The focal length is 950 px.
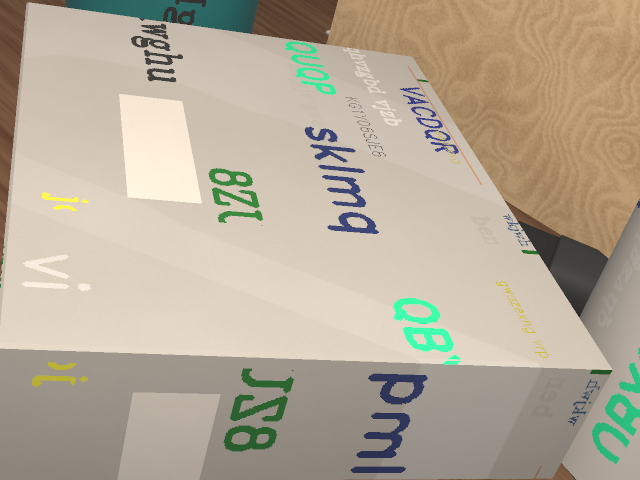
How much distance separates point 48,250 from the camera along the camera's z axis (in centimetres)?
21.2

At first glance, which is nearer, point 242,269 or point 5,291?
point 5,291

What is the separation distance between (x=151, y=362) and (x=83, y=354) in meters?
0.014

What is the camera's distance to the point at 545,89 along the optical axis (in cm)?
34.2

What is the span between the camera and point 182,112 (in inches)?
11.01

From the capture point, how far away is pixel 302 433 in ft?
0.715

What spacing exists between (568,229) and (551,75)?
2.27 inches

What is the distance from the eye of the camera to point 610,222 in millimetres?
341

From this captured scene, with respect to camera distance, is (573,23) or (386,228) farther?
(573,23)

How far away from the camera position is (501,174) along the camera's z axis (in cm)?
36.5

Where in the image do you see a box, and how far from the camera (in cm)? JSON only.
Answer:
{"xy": [265, 271], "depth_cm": 22.5}

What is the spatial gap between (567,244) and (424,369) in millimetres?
125

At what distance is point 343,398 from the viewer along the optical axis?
21.4 centimetres

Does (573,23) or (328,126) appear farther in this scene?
(573,23)

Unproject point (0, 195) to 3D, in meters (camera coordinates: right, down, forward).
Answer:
(-0.099, -0.014, 0.294)

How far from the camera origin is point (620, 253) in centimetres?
23.2

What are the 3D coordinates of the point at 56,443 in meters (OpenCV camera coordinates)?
(-0.057, 0.044, 0.204)

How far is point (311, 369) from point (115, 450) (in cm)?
4.7
